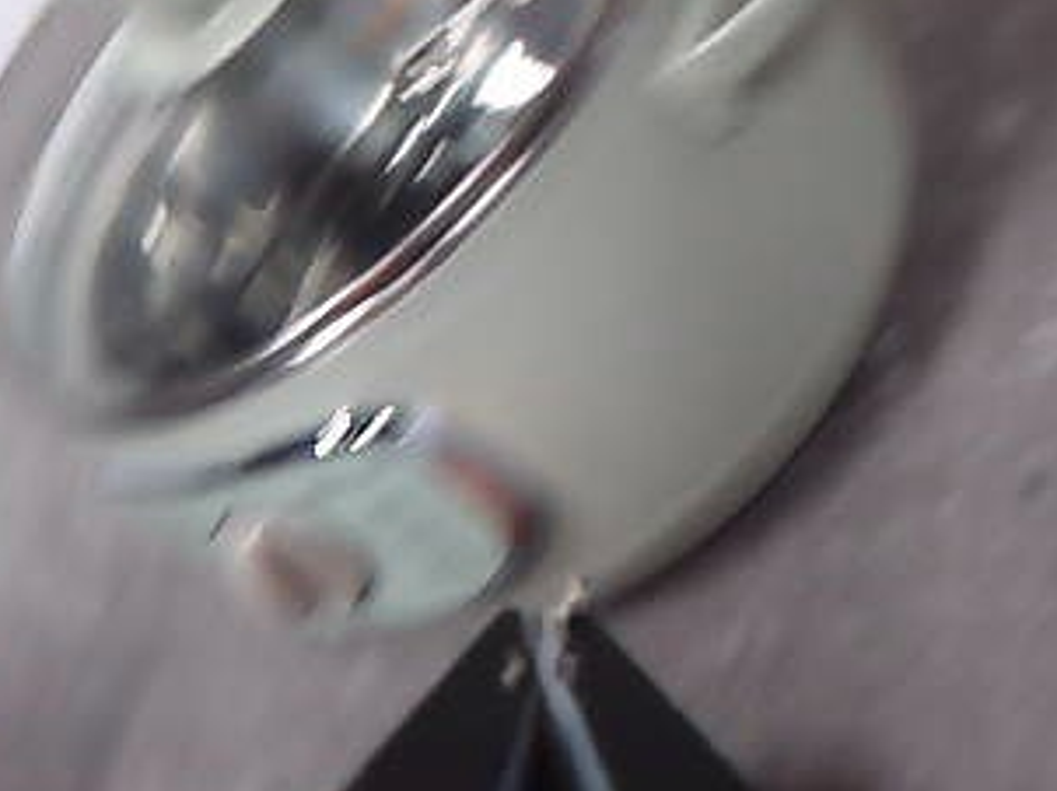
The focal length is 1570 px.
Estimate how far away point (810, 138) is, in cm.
38.1
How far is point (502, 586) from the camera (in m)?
0.388
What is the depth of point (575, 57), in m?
0.342
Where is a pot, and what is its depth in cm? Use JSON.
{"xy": [463, 211], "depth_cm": 33.5}
